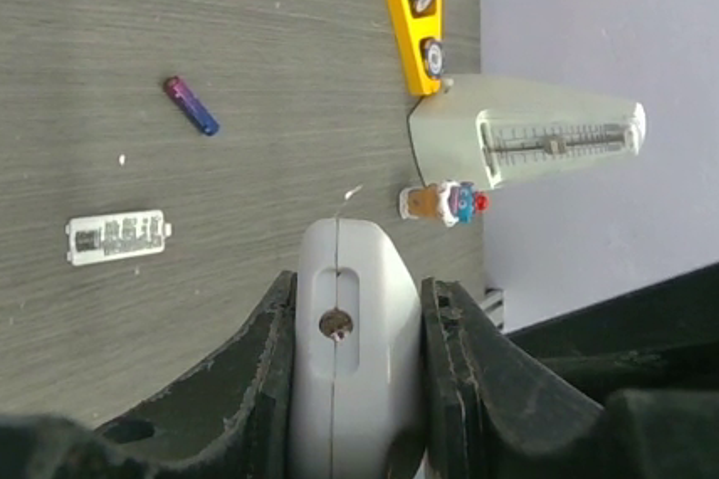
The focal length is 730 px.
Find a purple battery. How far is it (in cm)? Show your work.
Location: (194, 103)
Opposite edges: (170, 79), (213, 133)
Size in the image = √((213 - 170)² + (133 - 79)²) = 69 px
True size ≈ 4.2 cm
Depth = focal length · true size / size in the image = 730 · 4.2 / 69 = 44.4 cm
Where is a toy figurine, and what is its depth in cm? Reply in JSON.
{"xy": [444, 202], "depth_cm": 64.2}
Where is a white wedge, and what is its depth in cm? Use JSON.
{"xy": [533, 136], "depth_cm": 65.9}
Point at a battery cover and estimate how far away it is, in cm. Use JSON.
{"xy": [118, 236], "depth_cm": 38.8}
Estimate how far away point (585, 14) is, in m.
0.81
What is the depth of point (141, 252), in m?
0.40
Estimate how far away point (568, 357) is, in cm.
19.9
